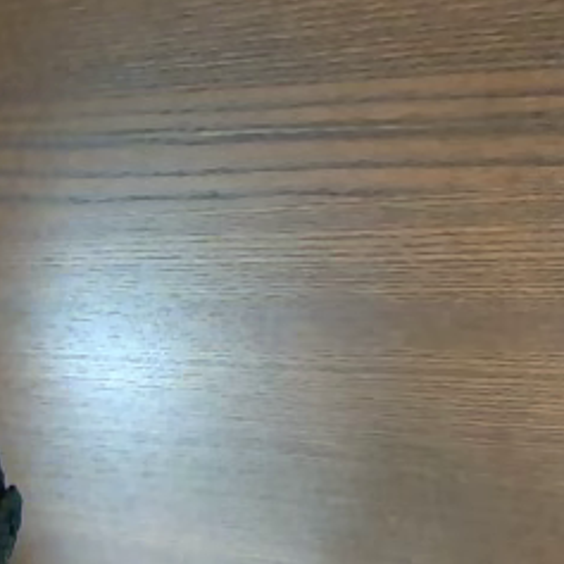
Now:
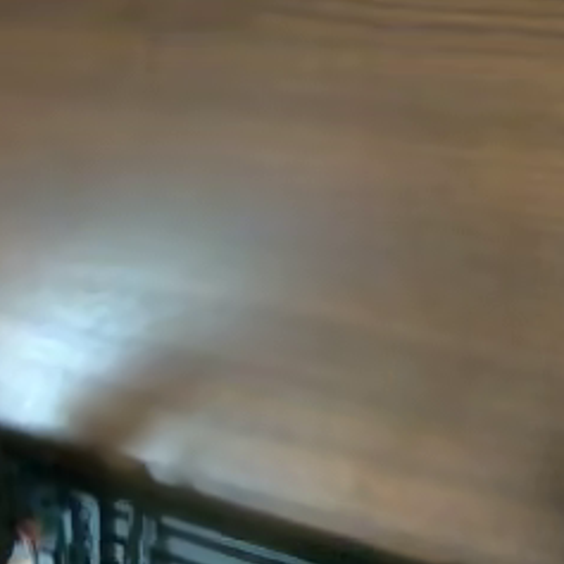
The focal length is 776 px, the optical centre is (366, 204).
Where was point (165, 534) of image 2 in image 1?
out of view
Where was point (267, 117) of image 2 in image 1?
[0, 334]
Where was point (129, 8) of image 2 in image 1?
out of view
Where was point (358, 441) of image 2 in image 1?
out of view
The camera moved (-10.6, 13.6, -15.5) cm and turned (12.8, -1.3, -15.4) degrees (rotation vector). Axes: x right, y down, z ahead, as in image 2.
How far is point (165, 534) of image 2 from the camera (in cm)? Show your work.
Match in image 1: out of view, so can't triangulate
Depth ≈ 52.2 cm
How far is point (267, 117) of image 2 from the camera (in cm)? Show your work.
Match in image 1: (0, 334)
Lens distortion: small
With the camera's turn undone = (0, 334) rotated by (-12.8, 1.3, 15.4) degrees = (-42, 410)
Disparity in x = -42 - 267 = -309 px
Pixels from centre = -42 - 366 = -408 px
Depth = (focal length × move right - pixels from centre × move ahead) / disparity = (776 × (-10.6) - (-408) × (-15.5)) / (-309) = (-8225.6 - 6324) / (-309) = -14549.6 / (-309) = 47.1 cm
